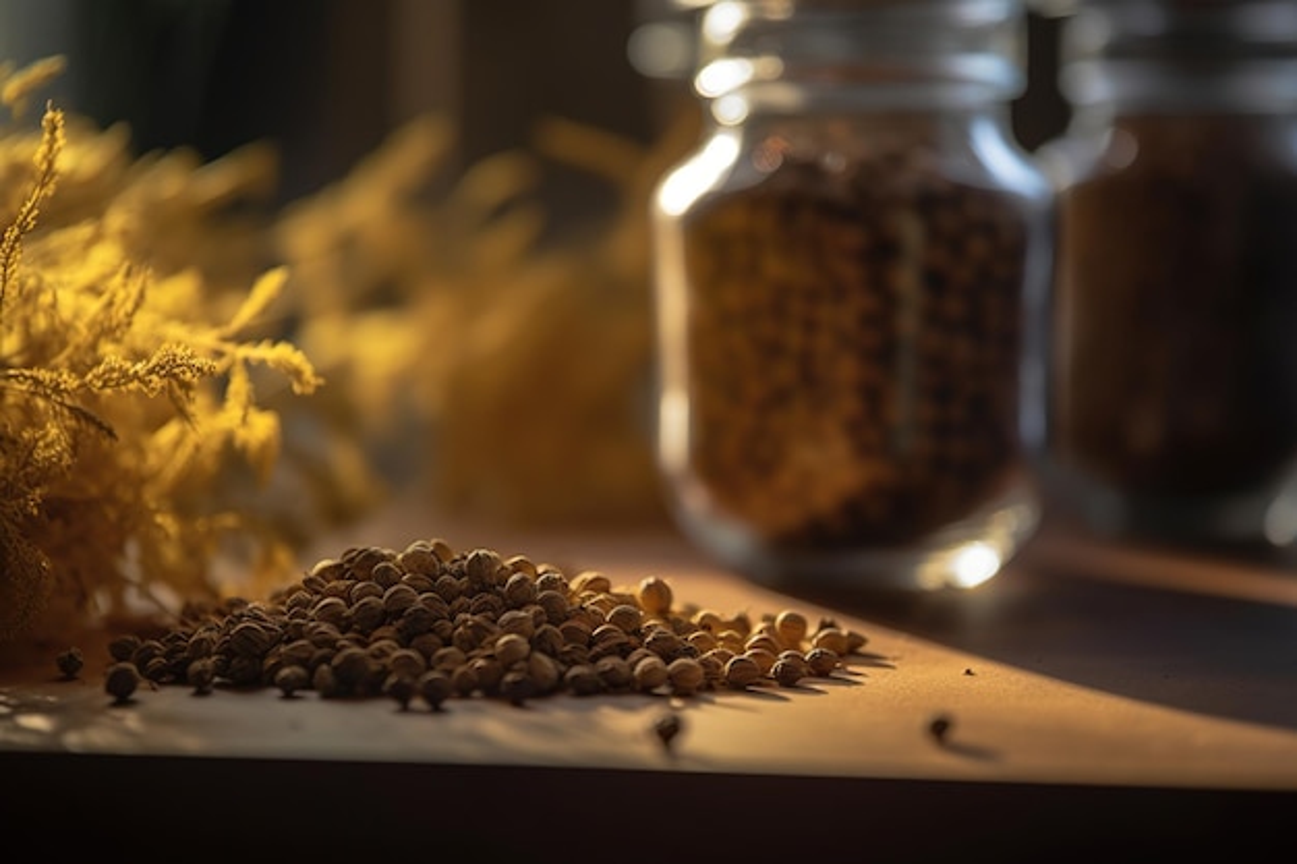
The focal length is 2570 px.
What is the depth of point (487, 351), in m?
0.477
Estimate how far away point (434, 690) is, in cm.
31.1
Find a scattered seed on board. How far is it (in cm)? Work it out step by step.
Pixel: (471, 632)
Edges: (61, 657), (862, 639)
Apparent size = √((862 − 61)² + (657 − 639)²) = 801 px
Real size ≈ 10.3 cm
Depth = focal length × real size / apparent size = 2570 × 10.3 / 801 = 33.0 cm
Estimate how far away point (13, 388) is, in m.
0.330
